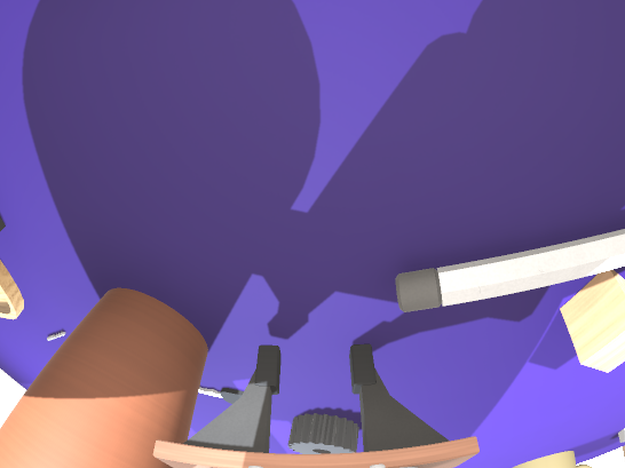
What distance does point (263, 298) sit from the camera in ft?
0.346

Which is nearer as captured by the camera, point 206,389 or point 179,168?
point 179,168

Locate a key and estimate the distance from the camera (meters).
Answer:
(223, 393), 0.163 meters

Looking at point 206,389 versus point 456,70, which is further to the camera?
point 206,389

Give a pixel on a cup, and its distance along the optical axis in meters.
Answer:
(100, 418), 0.073 meters

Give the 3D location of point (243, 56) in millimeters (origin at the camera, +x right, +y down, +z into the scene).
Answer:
(-14, -37, 59)

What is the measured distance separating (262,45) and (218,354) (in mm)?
129

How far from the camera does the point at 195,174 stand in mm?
79

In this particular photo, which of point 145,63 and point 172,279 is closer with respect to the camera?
point 145,63

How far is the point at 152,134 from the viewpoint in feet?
0.239

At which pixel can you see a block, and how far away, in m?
(607, 322), 0.066 m

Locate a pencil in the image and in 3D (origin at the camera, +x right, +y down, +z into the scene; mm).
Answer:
(535, 267), at (58, 8, 69)

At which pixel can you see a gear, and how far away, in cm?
[323,435], 15.5 cm

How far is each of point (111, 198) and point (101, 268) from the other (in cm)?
4.3

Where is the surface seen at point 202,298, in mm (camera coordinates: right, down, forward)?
(-41, 23, 112)

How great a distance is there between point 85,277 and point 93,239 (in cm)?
3.3

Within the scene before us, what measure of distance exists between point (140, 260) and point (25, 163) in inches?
2.44

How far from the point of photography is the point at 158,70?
6.2cm

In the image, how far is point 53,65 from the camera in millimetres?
62

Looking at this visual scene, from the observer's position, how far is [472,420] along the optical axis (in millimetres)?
155

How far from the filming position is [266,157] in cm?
7.3

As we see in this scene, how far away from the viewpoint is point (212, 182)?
8.0 cm
